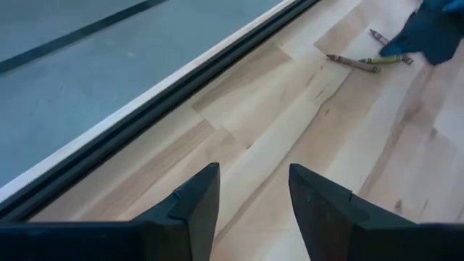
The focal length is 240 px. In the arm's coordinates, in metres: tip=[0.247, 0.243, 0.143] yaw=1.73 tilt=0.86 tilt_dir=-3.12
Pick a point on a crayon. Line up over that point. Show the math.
Crayon: at (371, 68)
Going straight down, the gripper lands at: (222, 220)
Offset right in the picture ≈ 0.237 m
Offset up in the picture ≈ 0.237 m
Picture right, in the arm's axes = (cos(yaw), sin(yaw)) = (cos(1.73), sin(1.73)) = (-0.159, 0.987)
Picture up, in the arm's axes = (-sin(yaw), cos(yaw)) = (-0.987, -0.159)
Move = offset right · picture right + offset up · picture up = 0.237 · (-0.159, 0.987) + 0.237 · (-0.987, -0.159) = (-0.272, 0.196) m
Goal = tip + move = (0.247, 0.243) + (-0.272, 0.196) = (-0.025, 0.439) m
Distance to move = √((-0.272)² + 0.196²) = 0.335 m
Lined up already (within 0.02 m)? 0.335 ≥ 0.02, so no
